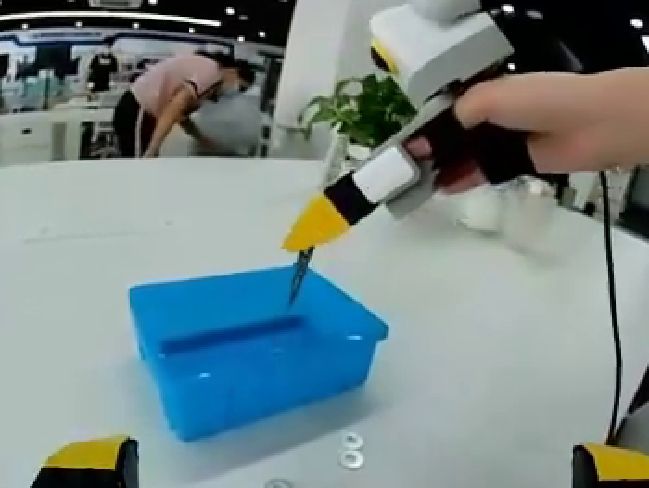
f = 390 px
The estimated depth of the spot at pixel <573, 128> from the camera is 16.8 centimetres.
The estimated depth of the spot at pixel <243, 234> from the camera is 57.0 centimetres.
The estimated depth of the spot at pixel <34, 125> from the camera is 192.3 centimetres.
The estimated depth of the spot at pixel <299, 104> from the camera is 330.1 centimetres.
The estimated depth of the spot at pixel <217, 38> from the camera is 460.9 centimetres.
